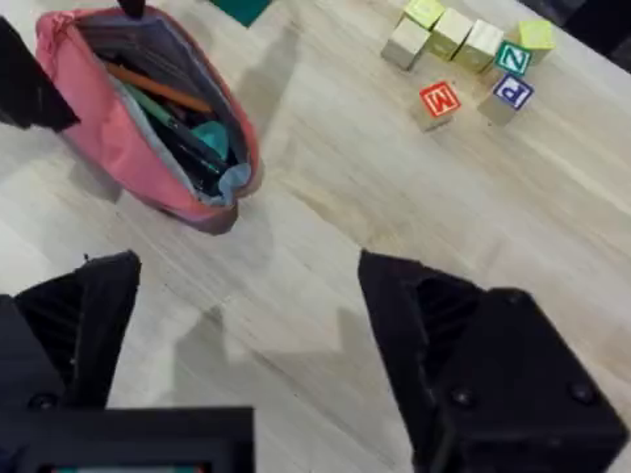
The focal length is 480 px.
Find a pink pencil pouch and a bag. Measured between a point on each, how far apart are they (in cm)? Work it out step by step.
Pink pencil pouch: at (87, 37), depth ≈ 38.6 cm
Bag: at (92, 109), depth ≈ 37.7 cm
Gap across the image ≈ 6.1 cm
Depth gap = 38.6 − 37.7 = 0.9 cm
Distance = √(gap across the image² + depth gap²) = √(6.1² + 0.9²) = 6.2 cm
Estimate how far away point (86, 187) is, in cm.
44.1
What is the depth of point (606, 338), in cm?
42.3
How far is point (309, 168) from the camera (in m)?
0.451
